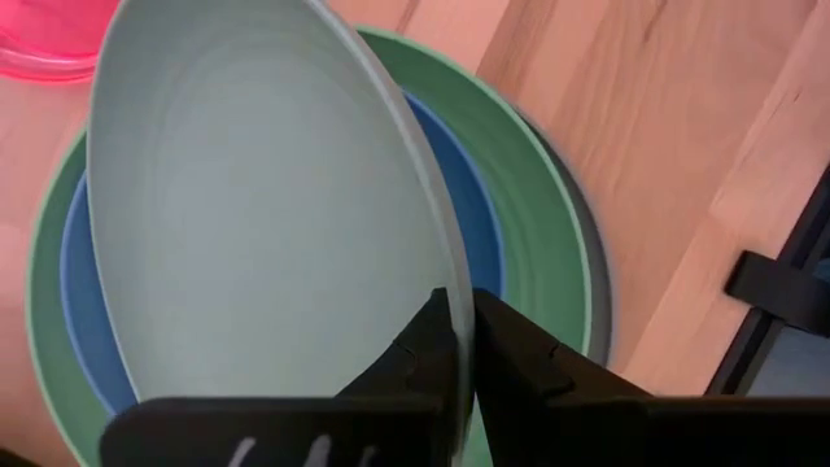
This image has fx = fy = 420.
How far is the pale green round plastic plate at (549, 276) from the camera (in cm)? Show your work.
True size ≈ 14.4 cm
Opposite edges: (431, 50), (588, 339)
Size in the image = sqrt((588 - 431)^2 + (339 - 50)^2) = 329 px
Depth = focal length * true size / size in the image = 420 * 14.4 / 329 = 18.4 cm
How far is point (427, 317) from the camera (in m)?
0.084
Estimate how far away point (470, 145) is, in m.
0.200
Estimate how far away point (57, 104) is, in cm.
22.5
